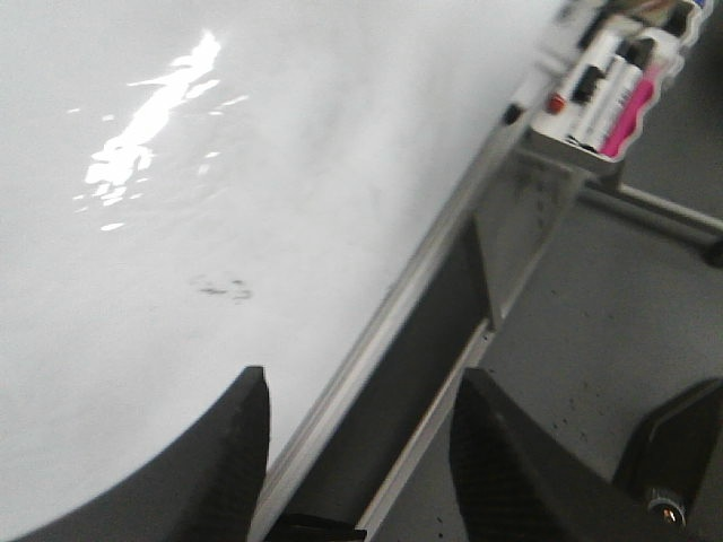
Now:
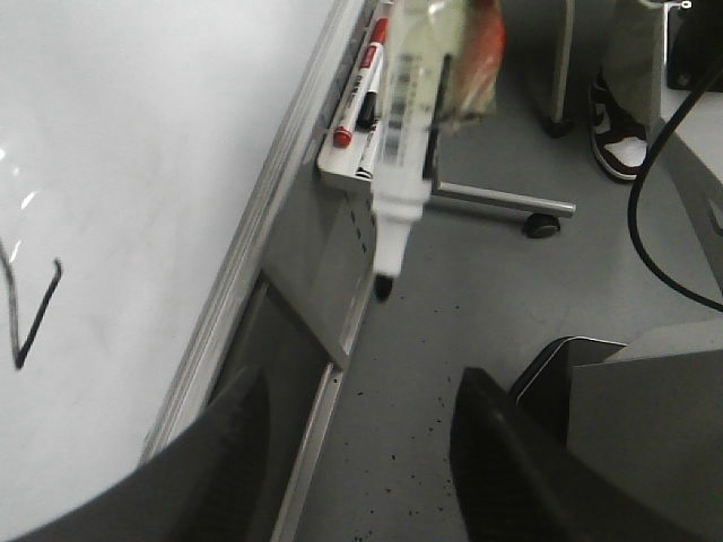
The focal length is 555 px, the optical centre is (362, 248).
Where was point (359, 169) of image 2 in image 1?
[569, 137]
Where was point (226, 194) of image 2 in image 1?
[479, 119]
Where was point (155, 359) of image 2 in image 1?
[404, 233]
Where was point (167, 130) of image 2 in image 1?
[451, 56]
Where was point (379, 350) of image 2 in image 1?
[518, 336]
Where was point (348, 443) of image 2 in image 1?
hidden
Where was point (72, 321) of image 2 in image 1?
[361, 185]
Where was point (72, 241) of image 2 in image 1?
[373, 126]
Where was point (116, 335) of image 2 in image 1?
[384, 206]
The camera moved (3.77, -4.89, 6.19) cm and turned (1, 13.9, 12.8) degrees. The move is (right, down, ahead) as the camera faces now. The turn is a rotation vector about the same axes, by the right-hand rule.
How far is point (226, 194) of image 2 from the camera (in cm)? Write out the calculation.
Same point in image 1: (479, 119)
Lens distortion: small
Corrected for the turn = (479, 119) rotated by (-1, -13.9, -12.8) degrees = (314, 124)
Disparity in x = 314 - 226 = 88 px
Pixels from centre = 314 - 362 = -48 px
Depth = (focal length * move right - pixels from centre * move ahead) / disparity = (555 * 3.77 - (-48) * 6.19) / 88 = (2092.35 - (-297.12)) / 88 = 2389.47 / 88 = 27.2 cm
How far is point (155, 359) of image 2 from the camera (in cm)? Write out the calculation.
Same point in image 1: (404, 233)
Lens distortion: small
Corrected for the turn = (404, 233) rotated by (-1, -13.9, -12.8) degrees = (266, 249)
Disparity in x = 266 - 155 = 111 px
Pixels from centre = 266 - 362 = -96 px
Depth = (focal length * move right - pixels from centre * move ahead) / disparity = (555 * 3.77 - (-96) * 6.19) / 111 = (2092.35 - (-594.24)) / 111 = 2686.59 / 111 = 24.2 cm
